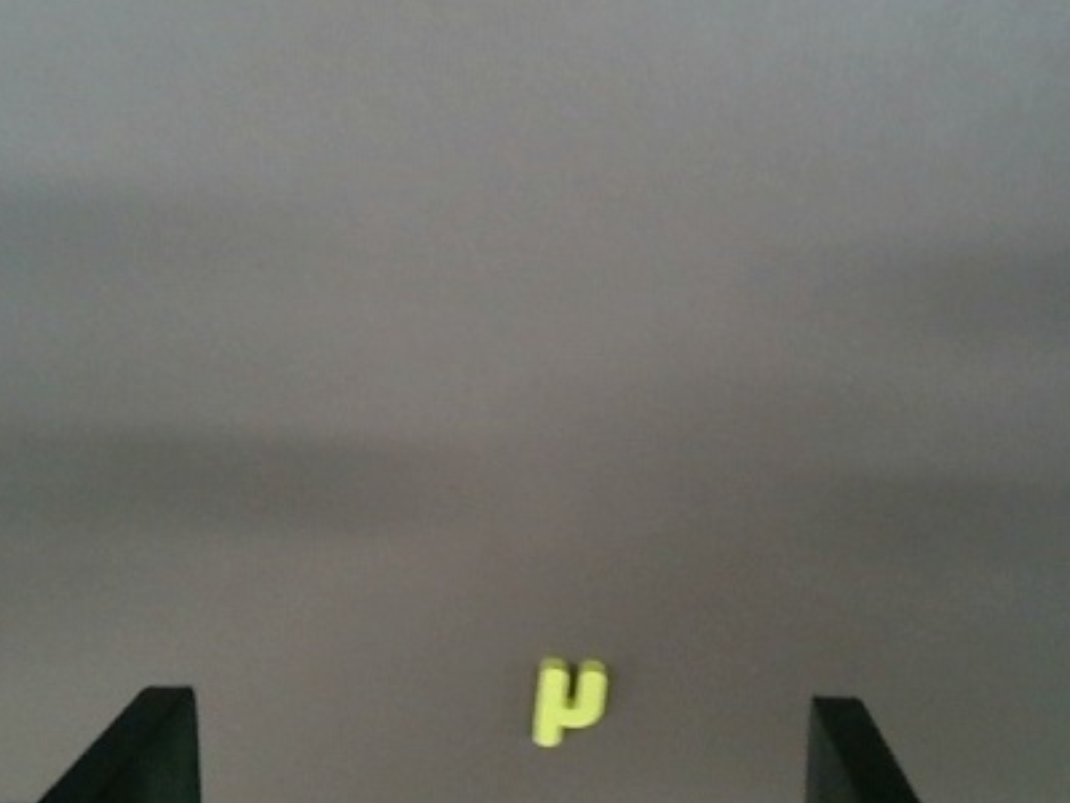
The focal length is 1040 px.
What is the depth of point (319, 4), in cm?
32.2
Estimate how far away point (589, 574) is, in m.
0.382
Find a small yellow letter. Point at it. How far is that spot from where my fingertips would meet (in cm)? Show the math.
Where the fingertips would meet: pixel (505, 746), depth ≈ 16.4 cm
Small yellow letter: pixel (568, 702), depth ≈ 39.2 cm
Forward = object depth - fingertip depth = 39.2 - 16.4 = 22.8 cm
Right of the fingertips ≈ 1.0 cm
Down from the fingertips ≈ 7.0 cm
Total distance = sqrt(forward^2 + right^2 + down^2) = sqrt(22.8^2 + 1.0^2 + 7.0^2) = 23.9 cm
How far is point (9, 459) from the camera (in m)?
0.358
